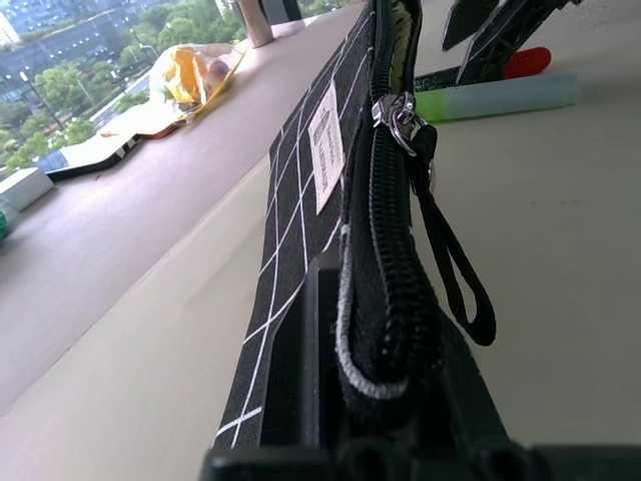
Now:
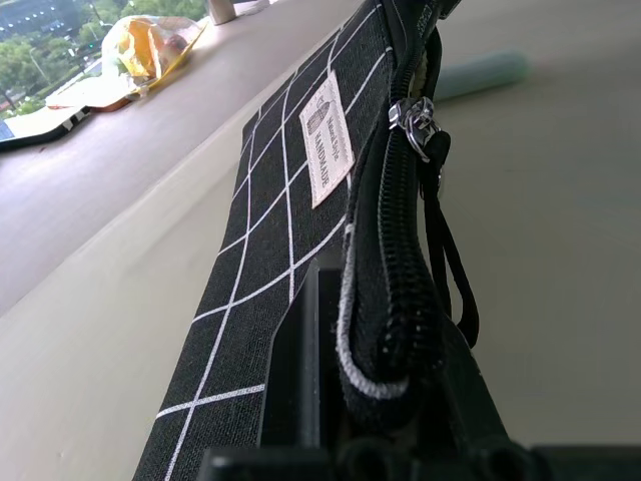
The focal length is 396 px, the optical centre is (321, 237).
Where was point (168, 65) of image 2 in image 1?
[212, 91]
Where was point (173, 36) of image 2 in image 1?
[216, 62]
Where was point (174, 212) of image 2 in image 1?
[230, 244]
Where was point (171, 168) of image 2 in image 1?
[223, 198]
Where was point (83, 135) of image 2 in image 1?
[135, 163]
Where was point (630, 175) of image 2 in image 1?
out of view
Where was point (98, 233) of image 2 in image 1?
[158, 264]
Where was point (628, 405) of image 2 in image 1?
out of view
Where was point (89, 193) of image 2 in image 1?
[146, 222]
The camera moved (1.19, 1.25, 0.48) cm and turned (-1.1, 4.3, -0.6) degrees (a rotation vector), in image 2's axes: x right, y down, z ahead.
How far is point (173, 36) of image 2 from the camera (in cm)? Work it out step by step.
In image 1: (216, 62)
Lens distortion: small
Without the rotation = (216, 62) rotated by (1.1, -4.3, 0.6) degrees = (184, 47)
Parallax in x = 184 - 173 = 11 px
Pixels from centre = 184 - 321 = -137 px
Depth = (focal length × move right - pixels from centre × move ahead) / parallax = (396 × 1.19 - (-137) × 0.48) / 11 = (471.24 - (-65.76)) / 11 = 537 / 11 = 48.8 cm
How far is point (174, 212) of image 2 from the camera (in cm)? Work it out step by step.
In image 1: (230, 244)
Lens distortion: small
Without the rotation = (230, 244) rotated by (1.1, -4.3, 0.6) degrees = (198, 235)
Parallax in x = 198 - 174 = 24 px
Pixels from centre = 198 - 321 = -123 px
Depth = (focal length × move right - pixels from centre × move ahead) / parallax = (396 × 1.19 - (-123) × 0.48) / 24 = (471.24 - (-59.04)) / 24 = 530.28 / 24 = 22.1 cm
